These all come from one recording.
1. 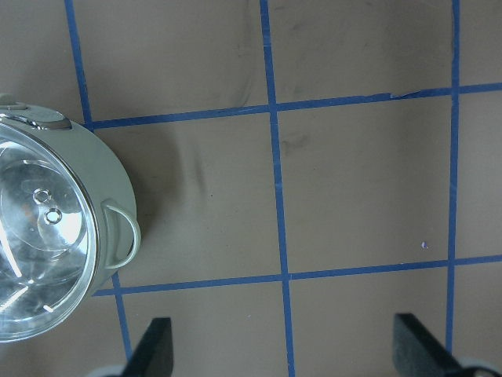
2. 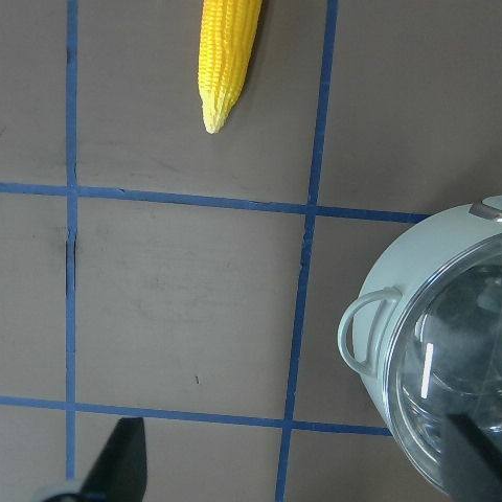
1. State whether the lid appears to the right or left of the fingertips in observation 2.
right
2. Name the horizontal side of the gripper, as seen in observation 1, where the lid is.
left
